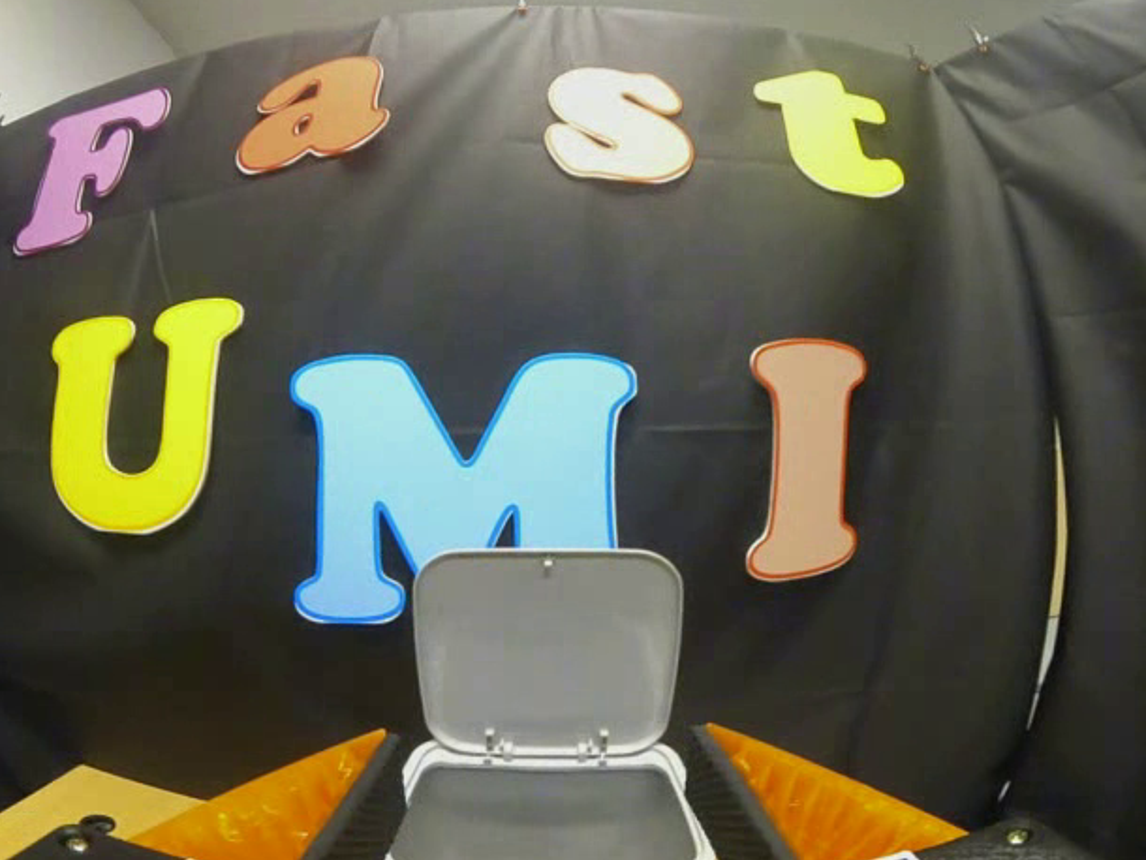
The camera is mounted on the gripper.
Q: check: width of the lid < 0.39 meters? (Y/N)
A: Y
Q: How far is the lid from me, looking through this camera? Answer in a sentence.
A: The distance between the lens and the lid is 0.403 meters.
